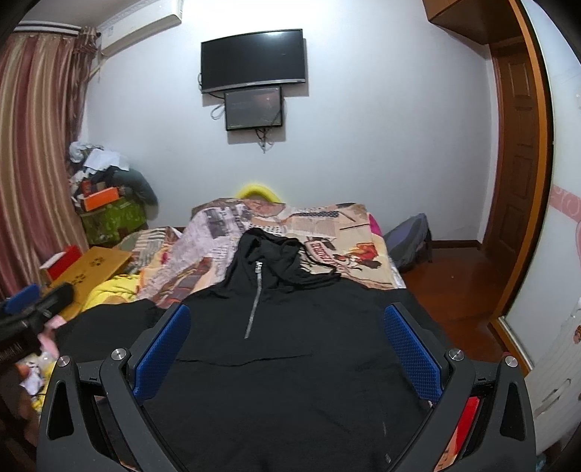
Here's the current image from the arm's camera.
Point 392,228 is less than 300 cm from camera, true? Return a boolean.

True

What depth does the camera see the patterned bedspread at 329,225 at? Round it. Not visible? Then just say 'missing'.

Approximately 88 cm.

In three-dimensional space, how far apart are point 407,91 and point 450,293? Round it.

Approximately 145 cm.

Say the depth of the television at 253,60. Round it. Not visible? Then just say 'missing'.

Approximately 120 cm.

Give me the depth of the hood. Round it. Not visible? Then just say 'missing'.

Approximately 58 cm.

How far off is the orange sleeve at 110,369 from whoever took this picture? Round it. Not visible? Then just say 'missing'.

missing

